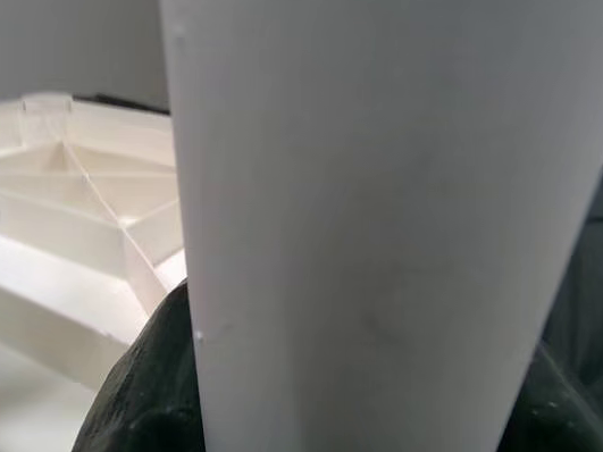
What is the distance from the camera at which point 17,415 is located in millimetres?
182

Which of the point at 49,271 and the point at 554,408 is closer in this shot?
the point at 554,408

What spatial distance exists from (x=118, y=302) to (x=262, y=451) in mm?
222

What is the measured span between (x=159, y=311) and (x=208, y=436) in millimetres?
20

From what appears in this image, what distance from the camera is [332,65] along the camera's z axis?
0.04 m

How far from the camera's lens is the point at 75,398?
19.6cm

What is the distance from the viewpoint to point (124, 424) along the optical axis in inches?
2.17

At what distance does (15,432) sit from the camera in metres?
0.17

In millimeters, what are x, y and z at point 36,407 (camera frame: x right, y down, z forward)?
(-111, 76, 188)

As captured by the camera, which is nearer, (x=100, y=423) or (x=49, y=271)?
(x=100, y=423)

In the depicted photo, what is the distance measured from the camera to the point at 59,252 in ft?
0.95

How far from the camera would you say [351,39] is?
44 mm

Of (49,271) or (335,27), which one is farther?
(49,271)

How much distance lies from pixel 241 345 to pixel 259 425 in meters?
0.01

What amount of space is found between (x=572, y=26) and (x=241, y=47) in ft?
0.11

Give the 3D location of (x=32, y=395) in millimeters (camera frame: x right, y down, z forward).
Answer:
(-117, 74, 195)

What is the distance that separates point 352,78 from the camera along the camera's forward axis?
0.04m

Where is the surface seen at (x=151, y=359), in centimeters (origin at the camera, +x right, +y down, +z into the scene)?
(-2.0, 1.8, 6.2)

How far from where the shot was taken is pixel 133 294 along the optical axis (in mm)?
265

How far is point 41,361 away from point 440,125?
230 mm
